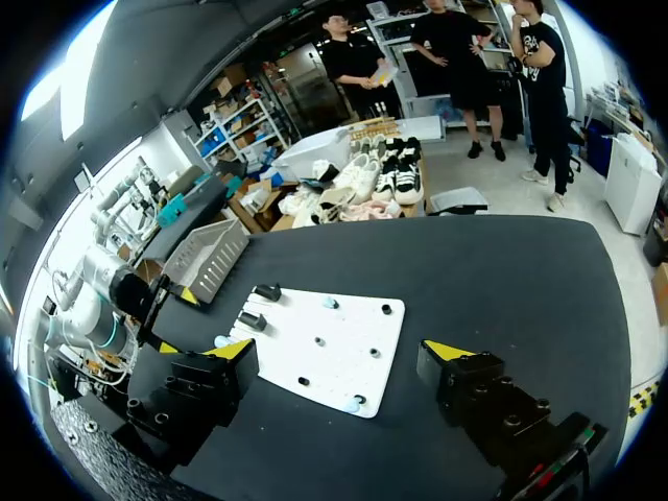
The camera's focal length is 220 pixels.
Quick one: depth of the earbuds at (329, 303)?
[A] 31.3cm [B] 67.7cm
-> [A]
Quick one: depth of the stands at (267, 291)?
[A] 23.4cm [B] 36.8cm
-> [B]
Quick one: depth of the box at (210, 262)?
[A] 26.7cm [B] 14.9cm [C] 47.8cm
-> [C]
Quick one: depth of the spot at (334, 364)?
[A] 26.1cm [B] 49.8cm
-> [A]
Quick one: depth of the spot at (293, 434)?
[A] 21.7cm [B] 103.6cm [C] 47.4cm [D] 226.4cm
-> [A]
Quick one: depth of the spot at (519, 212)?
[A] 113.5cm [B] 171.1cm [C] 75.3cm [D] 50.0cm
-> [A]
